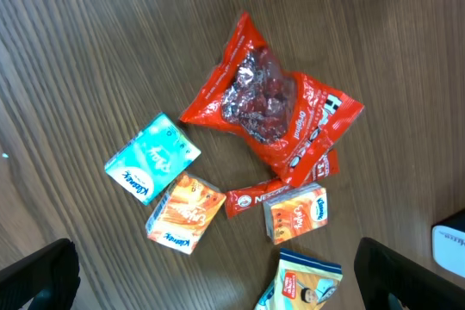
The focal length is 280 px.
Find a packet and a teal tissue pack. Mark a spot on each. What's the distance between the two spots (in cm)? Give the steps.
Packet: at (190, 203), depth ≈ 27.6 cm
Teal tissue pack: at (158, 154), depth ≈ 25.2 cm
Offset in the image plane ≈ 5.5 cm
Depth offset = 27.6 - 25.2 = 2.4 cm
Total distance = sqrt(offset in the image plane^2 + depth offset^2) = sqrt(5.5^2 + 2.4^2) = 6.0 cm
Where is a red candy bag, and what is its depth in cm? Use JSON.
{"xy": [264, 103], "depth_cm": 26.5}
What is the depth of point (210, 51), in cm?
27.2
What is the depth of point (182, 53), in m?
0.27
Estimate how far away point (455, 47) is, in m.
0.37
